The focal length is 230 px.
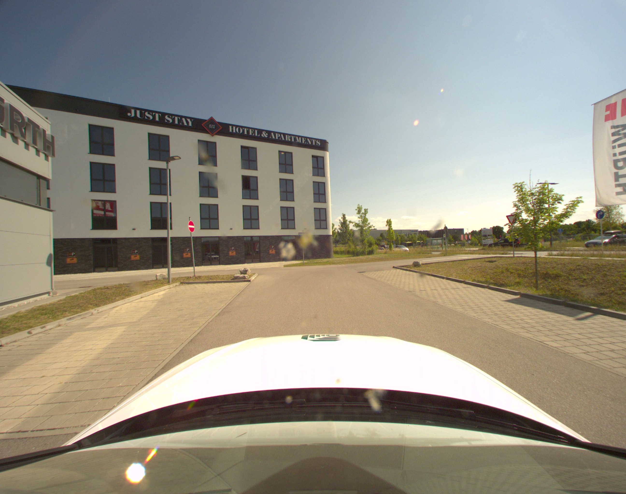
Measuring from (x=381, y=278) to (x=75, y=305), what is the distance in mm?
10937

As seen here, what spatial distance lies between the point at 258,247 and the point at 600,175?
24056mm

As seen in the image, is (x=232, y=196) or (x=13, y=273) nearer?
(x=13, y=273)

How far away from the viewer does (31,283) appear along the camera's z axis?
7.87 meters

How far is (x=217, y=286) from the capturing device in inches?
390

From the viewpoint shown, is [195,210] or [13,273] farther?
[195,210]

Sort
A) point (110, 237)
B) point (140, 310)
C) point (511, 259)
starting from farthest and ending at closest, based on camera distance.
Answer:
point (110, 237)
point (511, 259)
point (140, 310)

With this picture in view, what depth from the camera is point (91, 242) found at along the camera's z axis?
19.6 metres

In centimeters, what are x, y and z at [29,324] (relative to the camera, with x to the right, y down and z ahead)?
(-599, 162, 487)

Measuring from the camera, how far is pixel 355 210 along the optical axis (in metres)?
31.8

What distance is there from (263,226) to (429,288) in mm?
20202

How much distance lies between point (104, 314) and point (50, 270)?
5.73m

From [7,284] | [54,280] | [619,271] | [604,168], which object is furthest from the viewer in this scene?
[619,271]

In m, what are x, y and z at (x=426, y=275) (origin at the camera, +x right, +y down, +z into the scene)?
(5.17, 1.41, 11.05)

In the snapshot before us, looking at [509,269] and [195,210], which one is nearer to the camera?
[509,269]

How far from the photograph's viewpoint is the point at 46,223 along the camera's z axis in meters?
8.74

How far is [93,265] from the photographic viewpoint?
1975 cm

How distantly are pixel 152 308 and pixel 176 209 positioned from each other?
18840 millimetres

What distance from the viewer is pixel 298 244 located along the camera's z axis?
27104 mm

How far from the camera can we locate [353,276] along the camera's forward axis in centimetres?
1197

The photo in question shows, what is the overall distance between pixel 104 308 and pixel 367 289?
7.70m

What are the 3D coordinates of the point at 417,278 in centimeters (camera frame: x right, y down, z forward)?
(446, 147, 1045)

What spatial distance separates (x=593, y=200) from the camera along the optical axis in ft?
28.0
